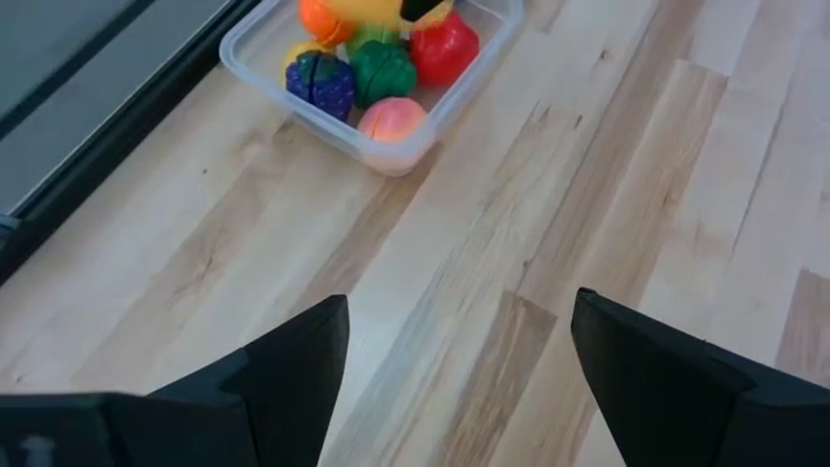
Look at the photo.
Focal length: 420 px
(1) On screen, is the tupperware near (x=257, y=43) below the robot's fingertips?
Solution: No
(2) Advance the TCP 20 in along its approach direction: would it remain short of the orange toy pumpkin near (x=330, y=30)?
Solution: No
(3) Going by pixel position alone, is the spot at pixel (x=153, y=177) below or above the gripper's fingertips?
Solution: Above
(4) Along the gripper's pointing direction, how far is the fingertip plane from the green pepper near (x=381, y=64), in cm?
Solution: 22.7 cm
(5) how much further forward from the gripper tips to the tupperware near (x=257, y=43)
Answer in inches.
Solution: 9.7 in
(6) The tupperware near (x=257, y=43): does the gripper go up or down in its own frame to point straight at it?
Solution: Up
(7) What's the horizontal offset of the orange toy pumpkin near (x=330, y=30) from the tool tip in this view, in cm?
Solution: 7.7 cm to the left
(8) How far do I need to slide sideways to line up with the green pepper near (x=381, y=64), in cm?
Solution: 3.7 cm to the left
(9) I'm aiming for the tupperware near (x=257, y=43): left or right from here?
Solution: Left
